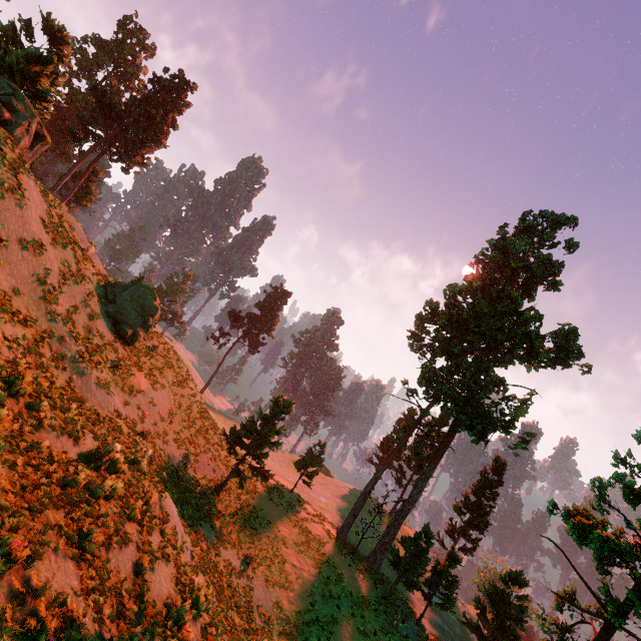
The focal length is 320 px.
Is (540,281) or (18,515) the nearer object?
(18,515)

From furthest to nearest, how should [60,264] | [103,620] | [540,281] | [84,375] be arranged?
[540,281]
[60,264]
[84,375]
[103,620]

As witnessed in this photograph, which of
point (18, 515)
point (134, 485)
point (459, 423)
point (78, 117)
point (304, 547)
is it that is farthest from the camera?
point (78, 117)

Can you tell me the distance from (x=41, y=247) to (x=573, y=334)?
37.0 metres

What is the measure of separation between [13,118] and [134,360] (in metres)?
14.0

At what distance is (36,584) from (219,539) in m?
17.9

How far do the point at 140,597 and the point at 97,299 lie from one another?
16518mm

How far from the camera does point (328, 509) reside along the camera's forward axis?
37156 mm

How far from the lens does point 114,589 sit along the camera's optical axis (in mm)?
6789

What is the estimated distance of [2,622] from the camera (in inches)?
168

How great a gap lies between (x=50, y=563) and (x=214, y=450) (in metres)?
24.2

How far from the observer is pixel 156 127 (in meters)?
39.8

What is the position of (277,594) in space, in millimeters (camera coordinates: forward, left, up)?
(19188, 2548, -16399)

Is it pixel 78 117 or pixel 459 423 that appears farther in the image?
pixel 78 117

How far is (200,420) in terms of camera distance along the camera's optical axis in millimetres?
27891

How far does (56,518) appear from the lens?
245 inches

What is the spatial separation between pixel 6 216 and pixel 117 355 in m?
9.22

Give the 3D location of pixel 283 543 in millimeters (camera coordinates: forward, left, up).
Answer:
(23359, 2664, -16242)

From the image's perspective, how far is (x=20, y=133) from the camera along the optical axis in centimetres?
1608

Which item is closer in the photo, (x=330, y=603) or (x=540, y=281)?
(x=330, y=603)

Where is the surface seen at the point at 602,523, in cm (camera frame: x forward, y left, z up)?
(1745, -1535, -1104)

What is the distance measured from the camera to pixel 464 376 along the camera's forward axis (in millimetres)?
31516

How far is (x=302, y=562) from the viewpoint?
74.3 feet
